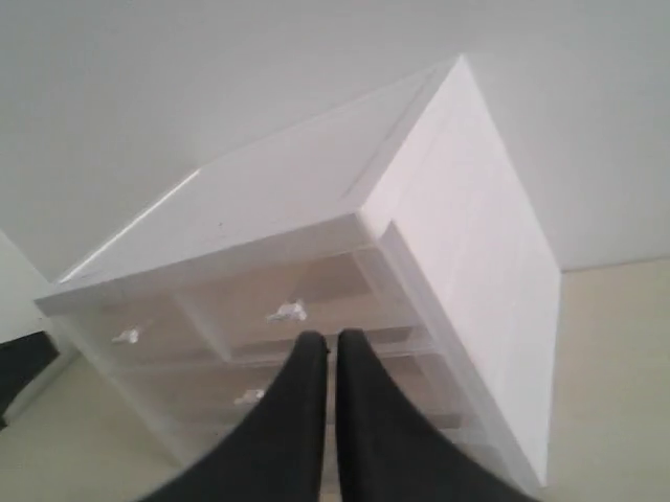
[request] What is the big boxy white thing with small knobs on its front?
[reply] It is a chest of drawers.
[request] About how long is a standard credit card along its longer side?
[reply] A standard credit card is about 8.6 centimetres long.
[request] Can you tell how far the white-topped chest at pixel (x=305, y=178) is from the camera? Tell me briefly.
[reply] It's about 34.3 cm away.
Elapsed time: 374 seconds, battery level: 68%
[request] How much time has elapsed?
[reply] The elapsed time is 374 seconds.
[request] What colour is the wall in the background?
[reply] Light grey
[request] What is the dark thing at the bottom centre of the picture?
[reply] It is part of the gripper, showing its two fingers.
